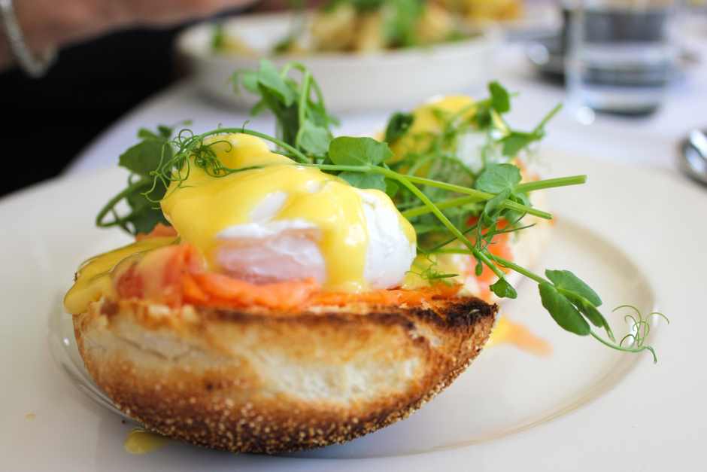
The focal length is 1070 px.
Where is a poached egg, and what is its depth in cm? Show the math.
Position in the image: (288, 221)
Edges: (168, 190), (414, 255)
Size in pixels = √((414 − 168)² + (255 − 190)²) = 254 px
Real size ≈ 6.3 cm
Distance = focal length × real size / size in pixels = 1070 × 6.3 / 254 = 26.5 cm
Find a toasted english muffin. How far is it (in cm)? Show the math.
Position in the image: (278, 366)
Edges: (92, 373), (474, 357)
Size in pixels = √((474 − 92)² + (373 − 357)²) = 382 px
Real size ≈ 9.3 cm
Distance = focal length × real size / size in pixels = 1070 × 9.3 / 382 = 26.0 cm
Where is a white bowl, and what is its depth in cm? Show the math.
Position in the image: (341, 67)
Edges: (179, 53), (490, 74)
Size in pixels = √((490 − 179)² + (74 − 53)²) = 312 px
Real size ≈ 16.8 cm
Distance = focal length × real size / size in pixels = 1070 × 16.8 / 312 = 57.6 cm
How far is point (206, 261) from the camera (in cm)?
26.2
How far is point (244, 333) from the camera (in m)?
0.251
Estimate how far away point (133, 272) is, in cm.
26.4
